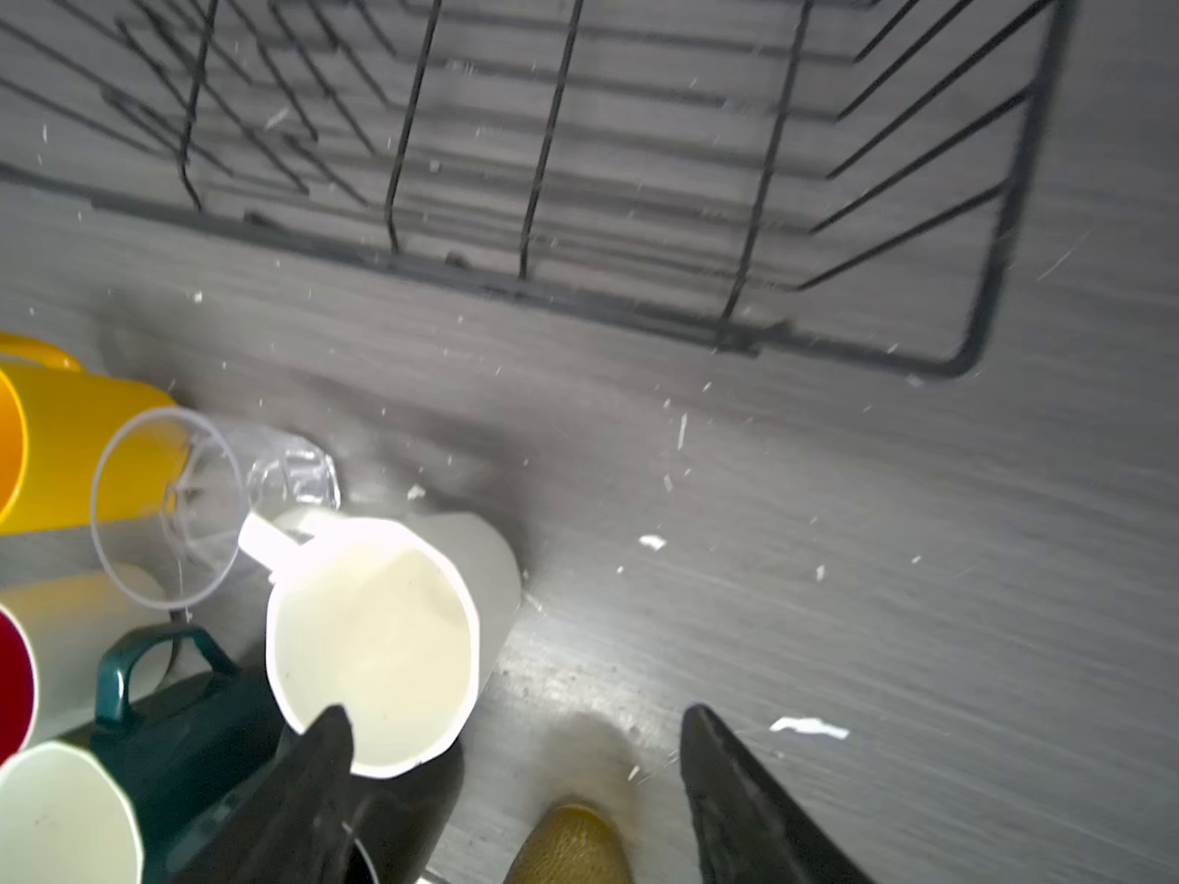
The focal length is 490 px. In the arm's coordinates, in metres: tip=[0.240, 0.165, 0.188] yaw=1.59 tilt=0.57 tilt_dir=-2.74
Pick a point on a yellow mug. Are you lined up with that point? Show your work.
Yellow mug: at (2, 465)
Where the gripper would land: (604, 569)
Error right in the image ≈ -0.305 m
Error up in the image ≈ 0.050 m
Image right, in the arm's axes = (cos(yaw), sin(yaw)) = (cos(1.59), sin(1.59)) = (-0.019, 1.000)
Image up, in the arm's axes = (-sin(yaw), cos(yaw)) = (-1.000, -0.019)
Move = error right * image right + error up * image up = -0.305 * (-0.019, 1.000) + 0.050 * (-1.000, -0.019) = (-0.044, -0.306) m
Target = tip + move = (0.240, 0.165) + (-0.044, -0.306) = (0.196, -0.141) m
Distance to move = sqrt((-0.044)^2 + (-0.306)^2) = 0.309 m
Lined up (within 0.02 m)? 0.309 >= 0.02, so no
